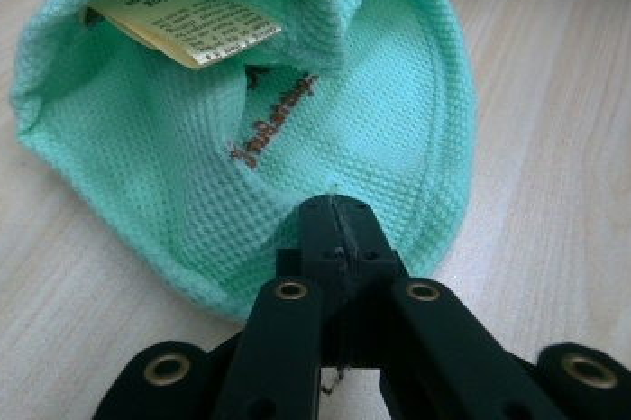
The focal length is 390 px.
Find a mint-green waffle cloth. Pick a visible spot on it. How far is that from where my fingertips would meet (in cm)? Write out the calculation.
Where the fingertips would meet: pixel (330, 229), depth ~ 11.4 cm
Mint-green waffle cloth: pixel (136, 123), depth ~ 9.9 cm
Ahead = object depth - fingertip depth = 9.9 - 11.4 = -1.5 cm
Right of the fingertips ~ -5.0 cm
Down from the fingertips ~ -2.8 cm
Distance = sqrt(ahead**2 + right**2 + down**2) = sqrt((-1.5)**2 + (-5.0)**2 + (-2.8)**2) = 5.9 cm
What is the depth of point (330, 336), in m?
0.076
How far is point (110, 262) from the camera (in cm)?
10.6
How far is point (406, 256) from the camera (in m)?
0.098
